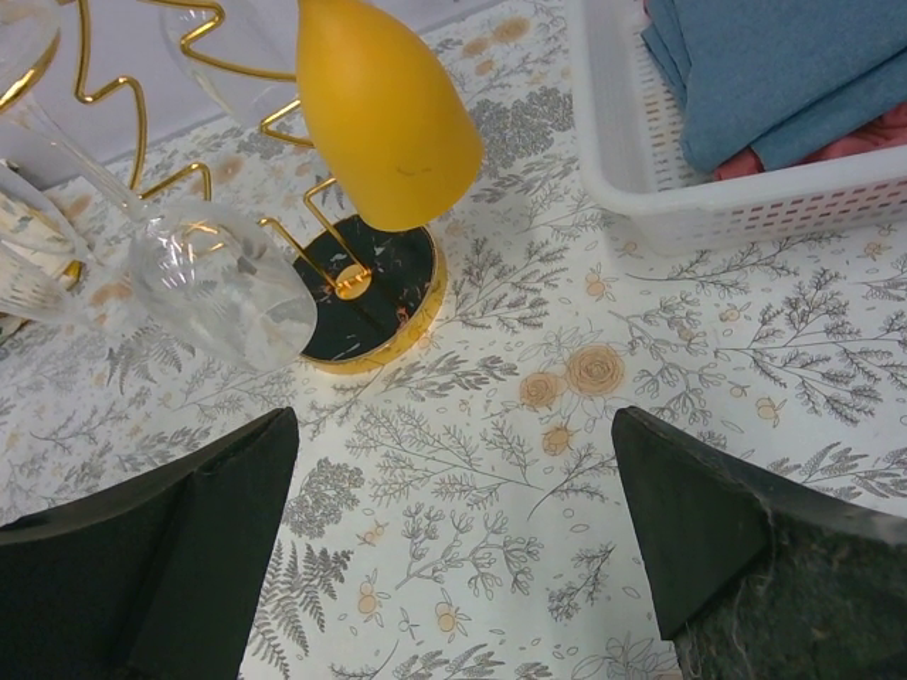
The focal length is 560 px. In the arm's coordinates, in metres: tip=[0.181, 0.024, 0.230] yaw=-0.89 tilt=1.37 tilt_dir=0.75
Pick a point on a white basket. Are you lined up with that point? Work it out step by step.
White basket: pixel (675, 213)
Where the gripper would land if lowered vertically: (591, 537)
Offset right in the image ≈ 0.078 m
Offset up in the image ≈ 0.150 m
Image right, in the arm's axes = (cos(yaw), sin(yaw)) = (cos(-0.89), sin(-0.89)) = (0.629, -0.777)
Image up, in the arm's axes = (-sin(yaw), cos(yaw)) = (0.777, 0.629)
Move = offset right × image right + offset up × image up = 0.078 × (0.629, -0.777) + 0.150 × (0.777, 0.629) = (0.166, 0.034) m
Goal = tip + move = (0.181, 0.024) + (0.166, 0.034) = (0.347, 0.058) m
Length of the move = √(0.166² + 0.034²) = 0.169 m
Lined up (within 0.02 m)? 0.169 ≥ 0.02, so no
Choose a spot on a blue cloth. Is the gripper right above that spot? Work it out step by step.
Blue cloth: pixel (785, 77)
Where the gripper would land if lowered vertically: (591, 537)
Offset right in the image ≈ 0.153 m
Offset up in the image ≈ 0.231 m
Image right, in the arm's axes = (cos(yaw), sin(yaw)) = (cos(-0.89), sin(-0.89)) = (0.629, -0.777)
Image up, in the arm's axes = (-sin(yaw), cos(yaw)) = (0.777, 0.629)
Move = offset right × image right + offset up × image up = 0.153 × (0.629, -0.777) + 0.231 × (0.777, 0.629) = (0.276, 0.026) m
Goal = tip + move = (0.181, 0.024) + (0.276, 0.026) = (0.457, 0.050) m
Length of the move = √(0.276² + 0.026²) = 0.277 m
Lined up (within 0.02 m)? 0.277 ≥ 0.02, so no
